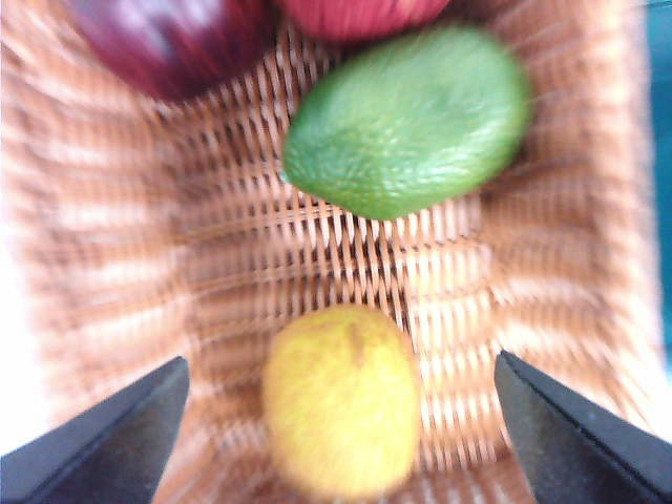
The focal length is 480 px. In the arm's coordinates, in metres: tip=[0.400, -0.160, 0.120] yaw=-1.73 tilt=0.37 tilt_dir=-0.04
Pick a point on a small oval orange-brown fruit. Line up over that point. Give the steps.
Small oval orange-brown fruit: pixel (341, 399)
Going straight down, the gripper lands at: (352, 344)
Offset right in the picture ≈ -0.003 m
Offset up in the picture ≈ -0.018 m
Picture right, in the arm's axes = (cos(yaw), sin(yaw)) = (cos(-1.73), sin(-1.73)) = (-0.159, -0.987)
Picture up, in the arm's axes = (-sin(yaw), cos(yaw)) = (0.987, -0.159)
Move = offset right · picture right + offset up · picture up = -0.003 · (-0.159, -0.987) + (-0.018) · (0.987, -0.159) = (-0.017, 0.006) m
Target = tip + move = (0.400, -0.160) + (-0.017, 0.006) = (0.383, -0.154) m
Length of the move = √((-0.017)² + 0.006²) = 0.018 m
Lined up already (within 0.02 m)? 0.018 < 0.02, so yes
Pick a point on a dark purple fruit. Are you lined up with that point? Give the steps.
Dark purple fruit: pixel (169, 43)
Going straight down, the gripper lands at: (352, 344)
Offset right in the picture ≈ -0.055 m
Offset up in the picture ≈ 0.096 m
Picture right, in the arm's axes = (cos(yaw), sin(yaw)) = (cos(-1.73), sin(-1.73)) = (-0.159, -0.987)
Picture up, in the arm's axes = (-sin(yaw), cos(yaw)) = (0.987, -0.159)
Move = offset right · picture right + offset up · picture up = -0.055 · (-0.159, -0.987) + 0.096 · (0.987, -0.159) = (0.103, 0.039) m
Target = tip + move = (0.400, -0.160) + (0.103, 0.039) = (0.503, -0.121) m
Length of the move = √(0.103² + 0.039²) = 0.110 m
Lined up (within 0.02 m)? 0.110 ≥ 0.02, so no
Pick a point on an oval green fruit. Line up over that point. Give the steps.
Oval green fruit: pixel (408, 123)
Going straight down, the gripper lands at: (352, 344)
Offset right in the picture ≈ 0.019 m
Offset up in the picture ≈ 0.069 m
Picture right, in the arm's axes = (cos(yaw), sin(yaw)) = (cos(-1.73), sin(-1.73)) = (-0.159, -0.987)
Picture up, in the arm's axes = (-sin(yaw), cos(yaw)) = (0.987, -0.159)
Move = offset right · picture right + offset up · picture up = 0.019 · (-0.159, -0.987) + 0.069 · (0.987, -0.159) = (0.065, -0.030) m
Target = tip + move = (0.400, -0.160) + (0.065, -0.030) = (0.465, -0.190) m
Length of the move = √(0.065² + (-0.030)²) = 0.072 m
Lined up already (within 0.02 m)? 0.072 ≥ 0.02, so no
